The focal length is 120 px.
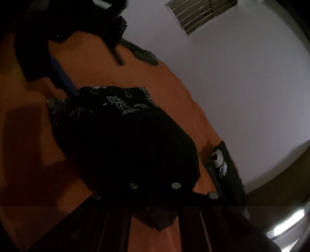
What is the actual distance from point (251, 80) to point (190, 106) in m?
0.635

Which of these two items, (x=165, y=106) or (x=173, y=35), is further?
(x=173, y=35)

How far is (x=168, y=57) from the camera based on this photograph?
103.3cm

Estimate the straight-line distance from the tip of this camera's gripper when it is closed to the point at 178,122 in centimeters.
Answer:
33.4

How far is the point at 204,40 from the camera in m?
0.825

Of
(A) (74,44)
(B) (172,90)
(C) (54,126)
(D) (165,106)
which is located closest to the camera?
(C) (54,126)

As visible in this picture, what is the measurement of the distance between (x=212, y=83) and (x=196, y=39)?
0.493 metres

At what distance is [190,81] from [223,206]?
3.469 ft

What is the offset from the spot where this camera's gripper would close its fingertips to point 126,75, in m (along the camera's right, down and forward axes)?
(-0.090, -0.209, 0.225)

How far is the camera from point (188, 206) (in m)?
0.060

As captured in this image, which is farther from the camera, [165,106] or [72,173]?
[165,106]

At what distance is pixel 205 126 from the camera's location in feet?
2.442

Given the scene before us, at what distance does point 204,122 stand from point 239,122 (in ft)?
1.146

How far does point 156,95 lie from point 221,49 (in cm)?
89.0

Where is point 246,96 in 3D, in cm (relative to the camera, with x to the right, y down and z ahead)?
(73.9, -26.4, 71.9)

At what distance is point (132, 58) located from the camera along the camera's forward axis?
492mm

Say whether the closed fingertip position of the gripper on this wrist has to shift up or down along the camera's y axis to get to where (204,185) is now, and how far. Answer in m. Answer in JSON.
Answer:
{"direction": "down", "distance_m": 0.141}

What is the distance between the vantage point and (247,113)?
28.63 inches

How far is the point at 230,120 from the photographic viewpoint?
0.818 metres

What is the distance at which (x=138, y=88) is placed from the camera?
0.327 meters

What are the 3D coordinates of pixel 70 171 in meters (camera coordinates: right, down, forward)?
(-0.111, 0.057, 0.124)

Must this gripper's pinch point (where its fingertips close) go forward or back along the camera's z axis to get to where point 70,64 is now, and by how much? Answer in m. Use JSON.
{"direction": "forward", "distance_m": 0.063}

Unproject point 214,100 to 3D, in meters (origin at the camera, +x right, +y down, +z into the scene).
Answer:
(0.496, -0.233, 0.875)

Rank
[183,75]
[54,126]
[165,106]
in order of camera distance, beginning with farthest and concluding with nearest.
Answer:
[183,75] → [165,106] → [54,126]

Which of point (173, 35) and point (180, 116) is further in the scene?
point (173, 35)

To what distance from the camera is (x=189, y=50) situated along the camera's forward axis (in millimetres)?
917

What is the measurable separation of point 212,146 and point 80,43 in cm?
83.0
